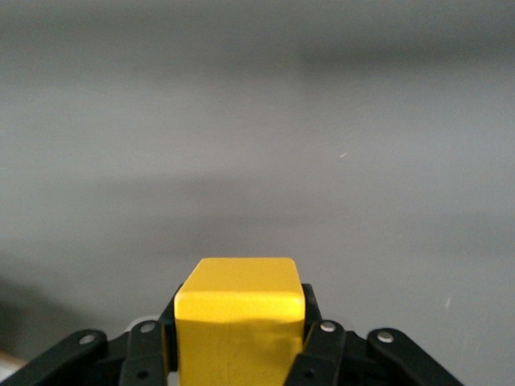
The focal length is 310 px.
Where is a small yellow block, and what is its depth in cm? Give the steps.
Location: (238, 305)
Edges: (175, 321), (303, 321)
Apparent size = 303 − 175 = 128 px
Real size ≈ 4.7 cm
Distance from the camera = focal length × real size ÷ apparent size = 310 × 4.7 ÷ 128 = 11.4 cm
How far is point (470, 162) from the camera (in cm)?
37.8
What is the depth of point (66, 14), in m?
0.394
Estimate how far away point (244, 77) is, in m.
0.386
